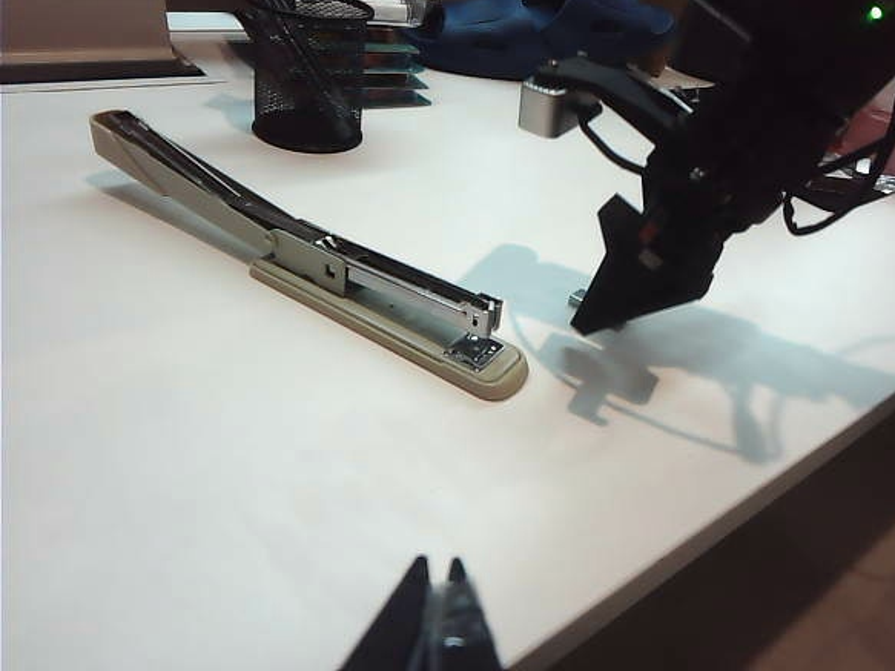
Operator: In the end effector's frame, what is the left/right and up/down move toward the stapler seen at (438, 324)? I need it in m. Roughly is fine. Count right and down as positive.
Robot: [-0.03, 0.10]
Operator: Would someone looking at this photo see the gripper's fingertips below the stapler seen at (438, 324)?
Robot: yes
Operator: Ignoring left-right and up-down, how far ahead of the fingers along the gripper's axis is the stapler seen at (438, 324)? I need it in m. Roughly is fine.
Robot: 0.24
